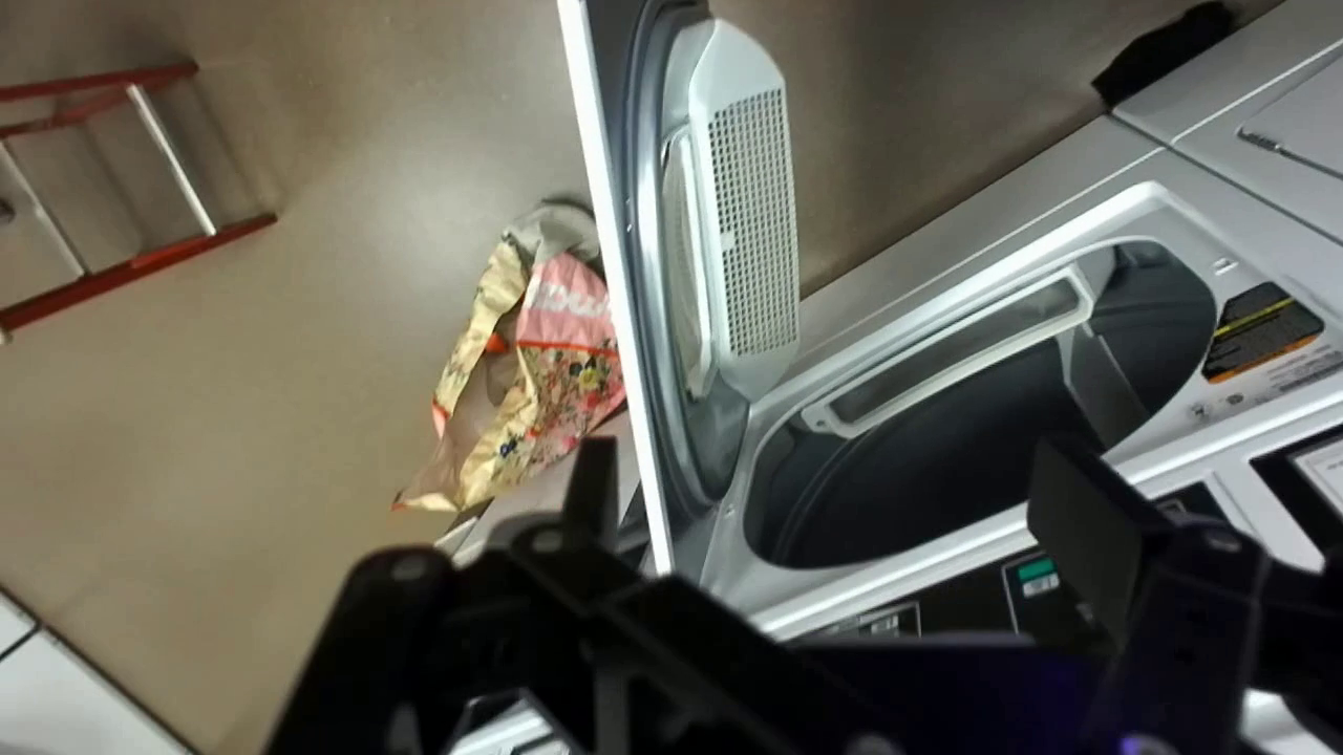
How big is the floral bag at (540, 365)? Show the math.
Physical span: about 48.5 cm
Edges: (484, 505), (583, 263)
Apparent span = sqrt((583 - 484)^2 + (505 - 263)^2) = 261 px
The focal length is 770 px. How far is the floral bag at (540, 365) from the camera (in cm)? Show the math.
Depth = focal length * physical span / apparent span = 770 * 48.5 / 261 = 143.1 cm
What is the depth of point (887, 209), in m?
1.33
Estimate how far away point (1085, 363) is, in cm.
102.7
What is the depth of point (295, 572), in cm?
212.8
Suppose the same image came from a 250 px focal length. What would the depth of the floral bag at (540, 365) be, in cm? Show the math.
Depth = focal length * physical span / apparent span = 250 * 48.5 / 261 = 46.5 cm
